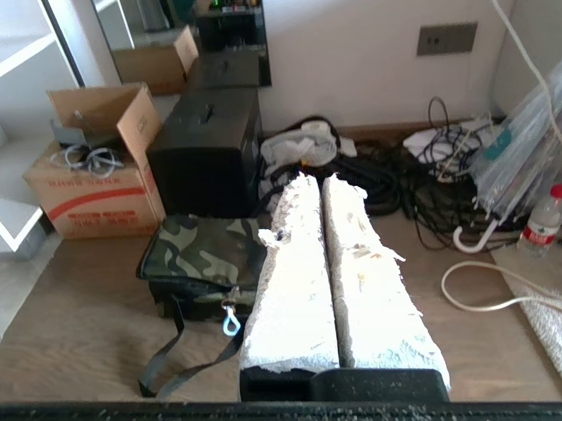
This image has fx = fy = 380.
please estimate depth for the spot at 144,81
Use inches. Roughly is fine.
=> 55 inches
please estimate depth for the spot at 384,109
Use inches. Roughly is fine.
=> 52 inches
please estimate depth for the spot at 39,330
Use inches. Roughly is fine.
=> 35 inches
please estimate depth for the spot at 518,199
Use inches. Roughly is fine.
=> 32 inches
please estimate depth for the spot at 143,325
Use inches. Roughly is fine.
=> 35 inches
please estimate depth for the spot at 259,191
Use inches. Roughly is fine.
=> 45 inches
